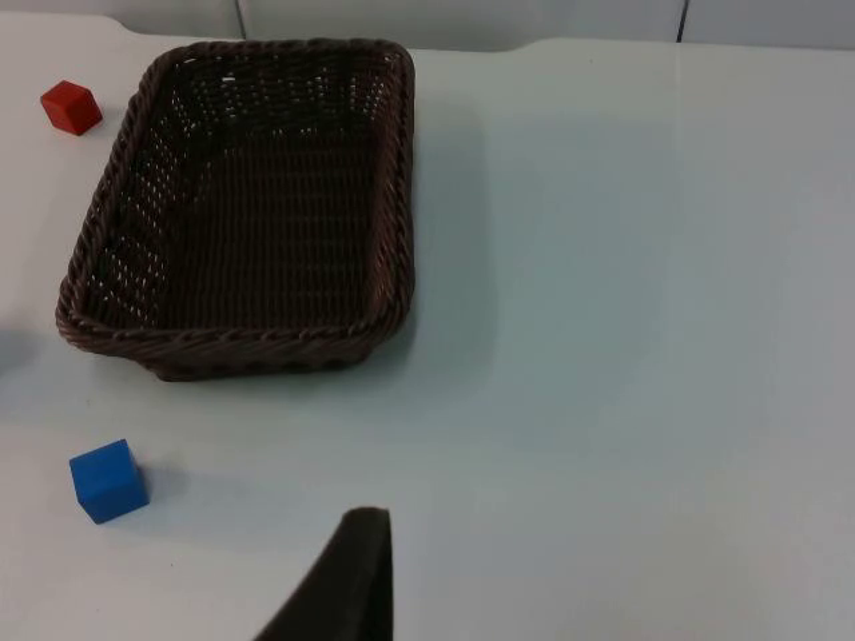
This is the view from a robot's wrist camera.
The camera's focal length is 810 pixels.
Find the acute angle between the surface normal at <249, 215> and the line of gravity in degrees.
1 degree
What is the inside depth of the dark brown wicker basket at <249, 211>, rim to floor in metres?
0.065 metres
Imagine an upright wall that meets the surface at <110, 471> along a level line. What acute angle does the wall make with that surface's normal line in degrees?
5 degrees
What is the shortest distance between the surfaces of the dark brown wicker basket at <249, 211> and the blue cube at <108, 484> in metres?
0.038 metres
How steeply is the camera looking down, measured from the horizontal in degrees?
48 degrees
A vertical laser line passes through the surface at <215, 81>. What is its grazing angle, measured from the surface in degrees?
8 degrees
